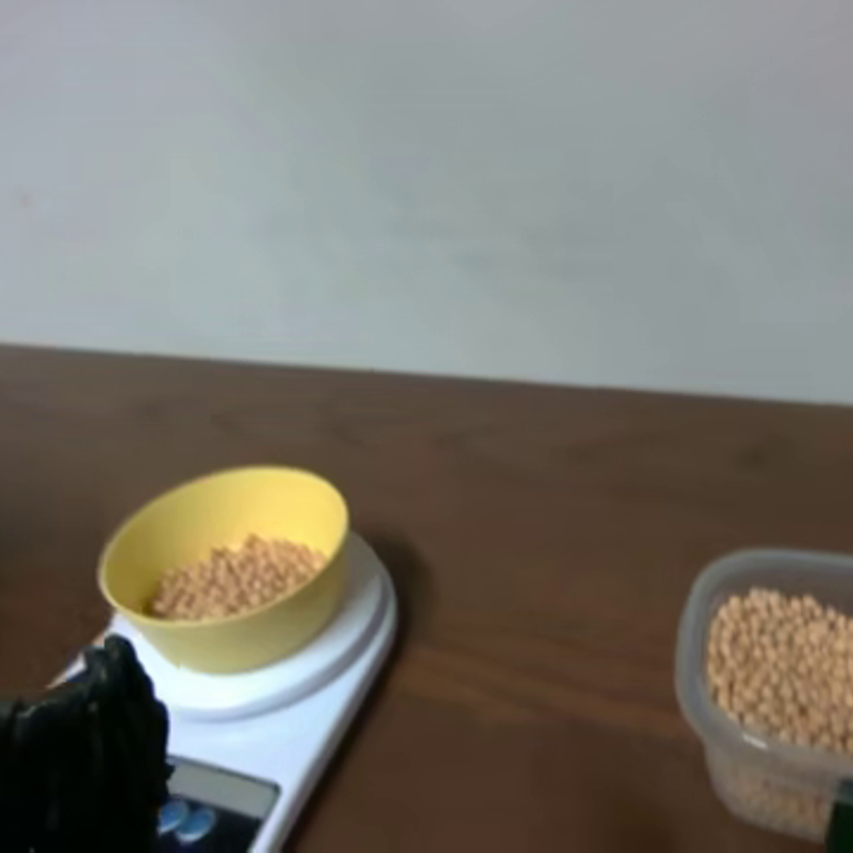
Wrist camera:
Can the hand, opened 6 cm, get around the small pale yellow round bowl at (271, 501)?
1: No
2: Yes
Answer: 1
